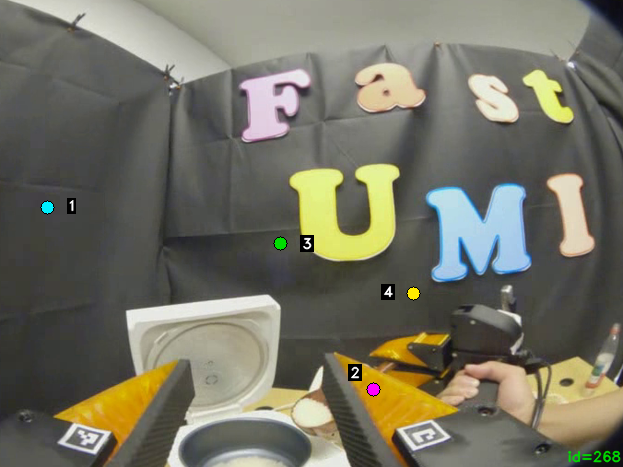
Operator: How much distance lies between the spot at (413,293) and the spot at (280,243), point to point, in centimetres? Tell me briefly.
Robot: Roughly 47.7 cm.
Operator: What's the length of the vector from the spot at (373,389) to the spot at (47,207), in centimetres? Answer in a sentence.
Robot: I get 92.1 cm.
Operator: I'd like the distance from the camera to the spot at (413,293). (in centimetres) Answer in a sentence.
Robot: It's 88.5 cm away.
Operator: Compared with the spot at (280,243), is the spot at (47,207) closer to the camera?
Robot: Yes
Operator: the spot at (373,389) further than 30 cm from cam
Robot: No
